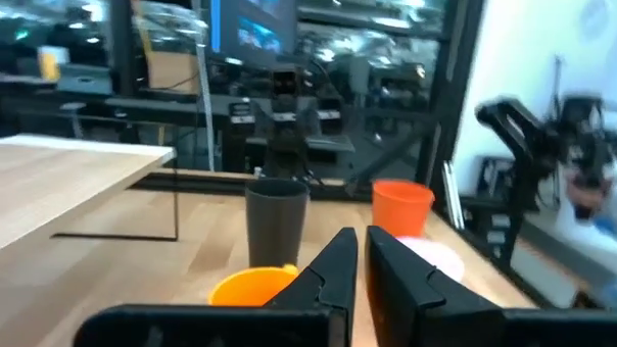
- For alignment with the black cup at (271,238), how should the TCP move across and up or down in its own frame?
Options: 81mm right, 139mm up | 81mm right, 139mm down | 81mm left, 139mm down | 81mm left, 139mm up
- 81mm left, 139mm down
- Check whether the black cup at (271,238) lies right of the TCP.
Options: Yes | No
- No
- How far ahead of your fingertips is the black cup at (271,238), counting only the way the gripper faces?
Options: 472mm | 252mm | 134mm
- 252mm
